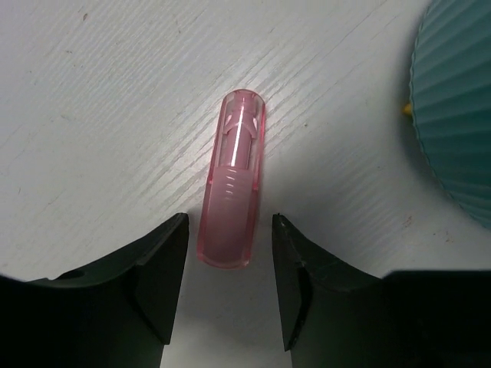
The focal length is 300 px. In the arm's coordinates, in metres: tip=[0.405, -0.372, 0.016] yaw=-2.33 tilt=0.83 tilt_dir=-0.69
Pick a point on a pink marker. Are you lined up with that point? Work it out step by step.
Pink marker: at (227, 222)
Going straight down, the gripper lands at: (228, 220)
Offset right in the image ≈ 0.000 m
Offset up in the image ≈ 0.000 m
Image right, in the arm's axes = (cos(yaw), sin(yaw)) = (cos(-2.33), sin(-2.33)) = (-0.688, -0.725)
Image up, in the arm's axes = (-sin(yaw), cos(yaw)) = (0.725, -0.688)
Move = offset right · image right + offset up · image up = 0.000 · (-0.688, -0.725) + 0.000 · (0.725, -0.688) = (0.000, 0.000) m
Goal = tip + move = (0.405, -0.372) + (0.000, 0.000) = (0.405, -0.372) m
Distance to move = √(0.000² + 0.000²) = 0.000 m
Lined up (within 0.02 m)? 0.000 < 0.02, so yes
